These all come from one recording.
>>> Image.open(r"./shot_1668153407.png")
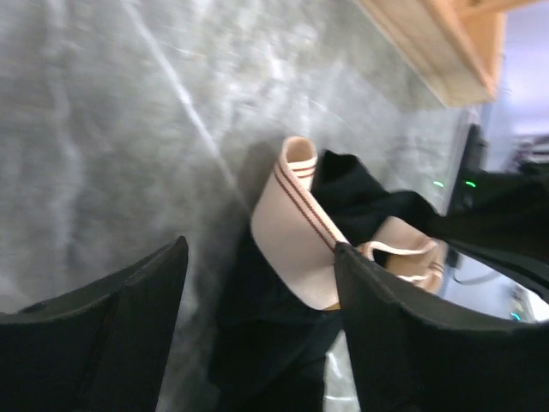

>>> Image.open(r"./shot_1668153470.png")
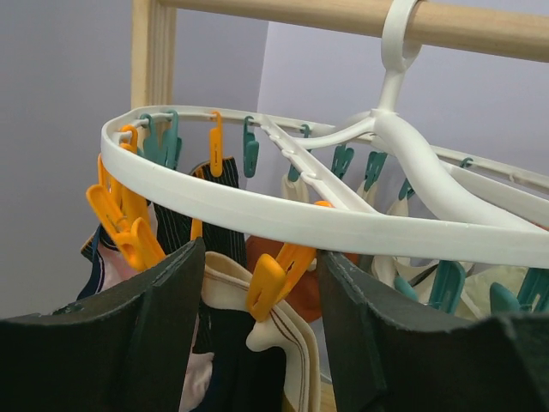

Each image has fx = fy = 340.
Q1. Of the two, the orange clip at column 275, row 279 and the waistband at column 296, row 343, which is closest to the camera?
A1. the orange clip

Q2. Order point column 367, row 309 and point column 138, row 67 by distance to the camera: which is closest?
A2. point column 367, row 309

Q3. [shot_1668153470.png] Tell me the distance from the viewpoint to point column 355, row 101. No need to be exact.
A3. 534 millimeters

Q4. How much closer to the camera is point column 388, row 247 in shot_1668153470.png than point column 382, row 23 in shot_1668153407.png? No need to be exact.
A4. 153 millimeters

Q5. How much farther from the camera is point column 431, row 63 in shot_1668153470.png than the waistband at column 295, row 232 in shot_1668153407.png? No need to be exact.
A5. 309 millimeters

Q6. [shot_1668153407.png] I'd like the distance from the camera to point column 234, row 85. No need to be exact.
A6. 185 millimeters

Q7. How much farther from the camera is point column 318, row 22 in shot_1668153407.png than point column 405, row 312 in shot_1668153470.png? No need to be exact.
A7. 159 millimeters

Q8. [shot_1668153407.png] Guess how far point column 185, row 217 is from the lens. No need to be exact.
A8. 169 millimeters

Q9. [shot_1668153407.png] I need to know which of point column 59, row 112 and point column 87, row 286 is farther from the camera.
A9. point column 59, row 112

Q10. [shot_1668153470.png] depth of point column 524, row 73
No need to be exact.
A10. 419 millimeters

